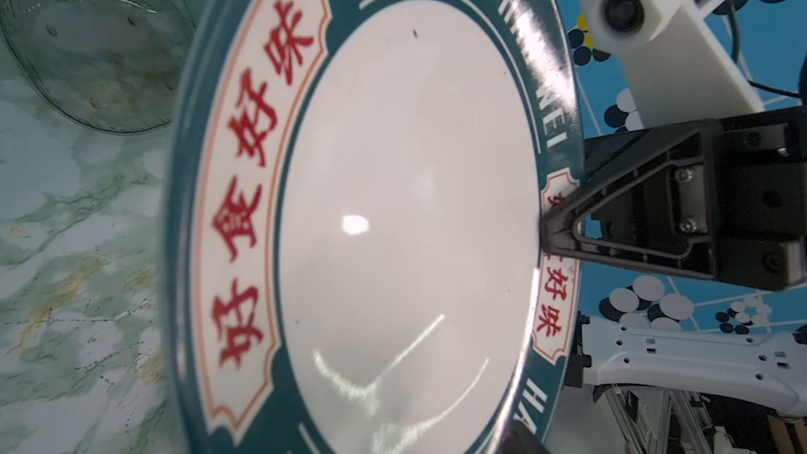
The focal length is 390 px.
Question: How far to go forward till I'm level with the plate seen at column 372, row 307 in millimeters? Number only.
Answer: 23

Question: Quick one: lateral offset from the jaws to the plate seen at column 372, row 307 in millimeters?
Answer: right: 2

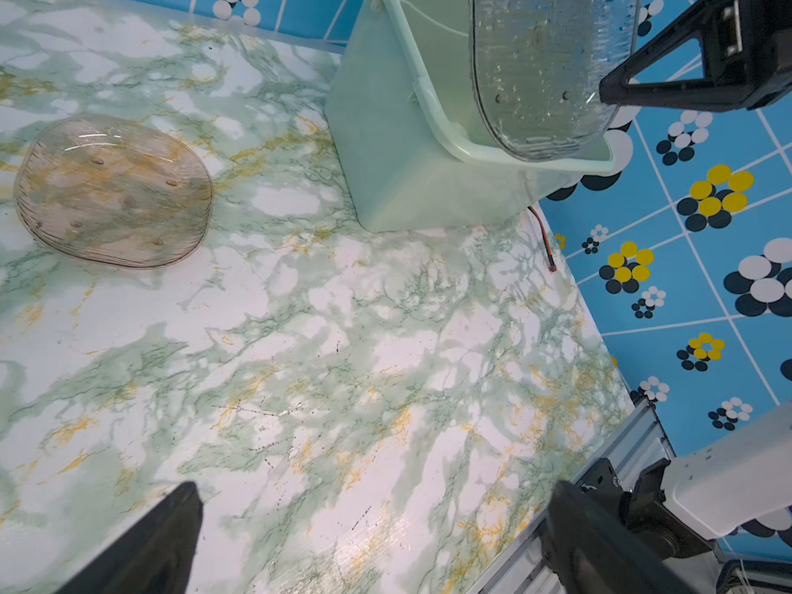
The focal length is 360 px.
Question: How far to go forward till I'm level with the pale green plastic bin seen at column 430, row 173 in millimeters? Number only.
Answer: 322

Question: Quick one: lateral offset from the jaws to the pale green plastic bin in millimeters?
Answer: right: 66

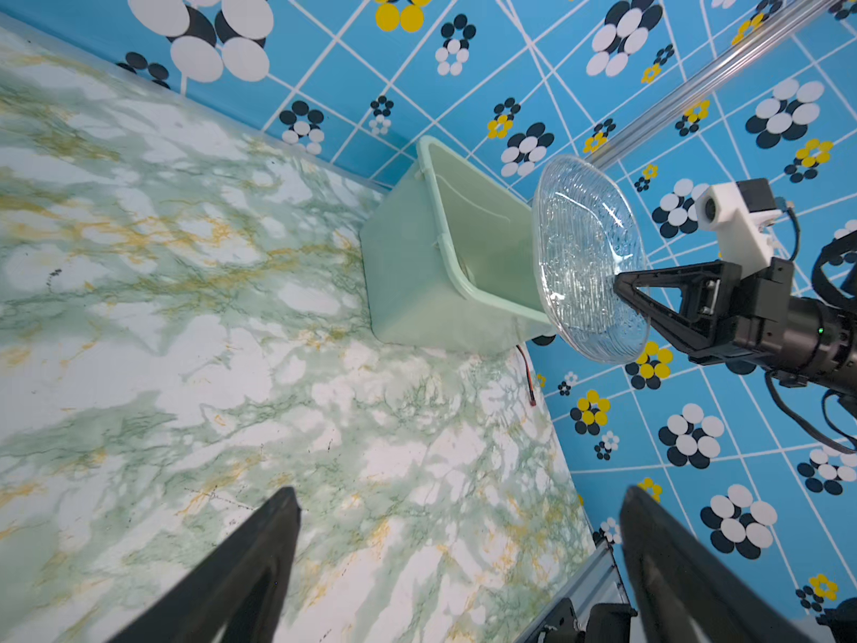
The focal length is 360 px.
Question: How far to go forward till I'm level with the pale green plastic bin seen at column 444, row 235 in millimeters? Number only.
Answer: 363

Question: Quick one: lateral offset from the jaws to the pale green plastic bin in millimeters?
Answer: left: 9

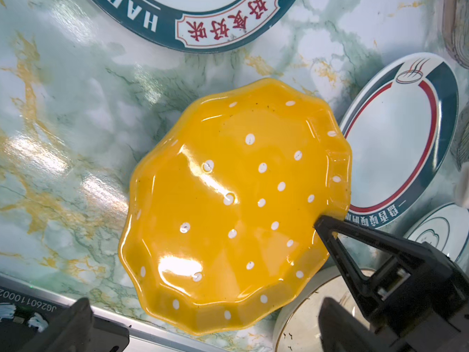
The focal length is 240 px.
Question: How far to go forward till I'm level with the yellow white-dotted scalloped plate seen at column 235, row 186 in millimeters? Number only.
Answer: 107

Question: Quick one: lateral offset from the jaws to the yellow white-dotted scalloped plate seen at column 235, row 186 in millimeters?
Answer: right: 29

